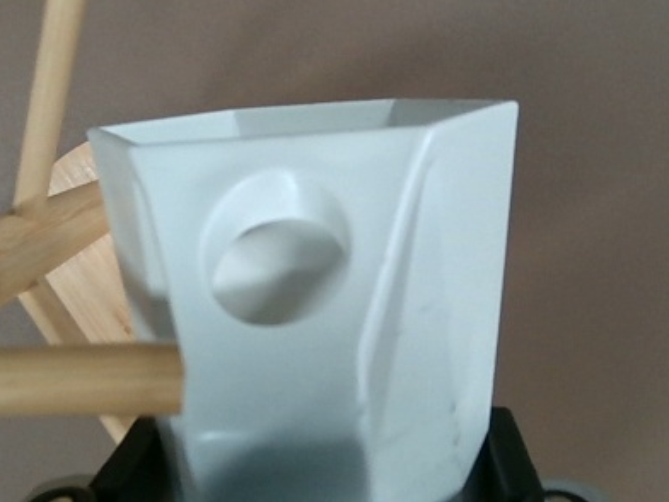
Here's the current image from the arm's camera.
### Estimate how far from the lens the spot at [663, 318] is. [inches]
about 15.5 in

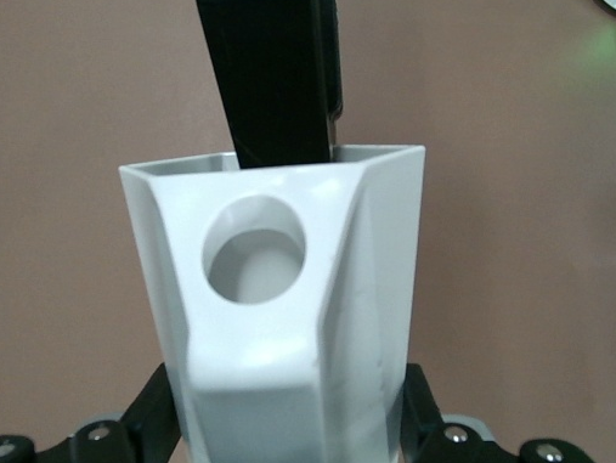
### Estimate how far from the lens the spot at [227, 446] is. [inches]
about 4.3 in

